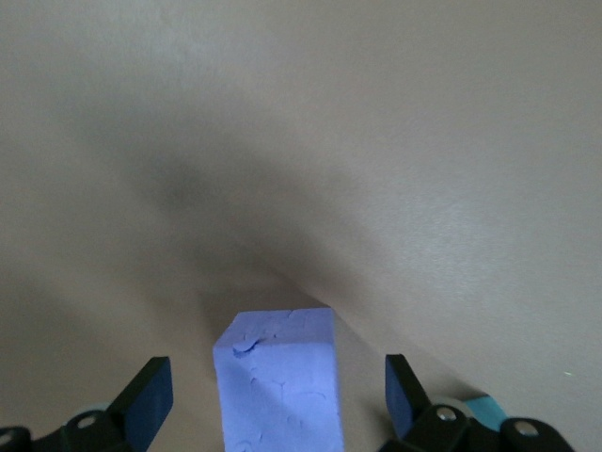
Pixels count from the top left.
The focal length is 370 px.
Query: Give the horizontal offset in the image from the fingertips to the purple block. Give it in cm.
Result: 0.2 left
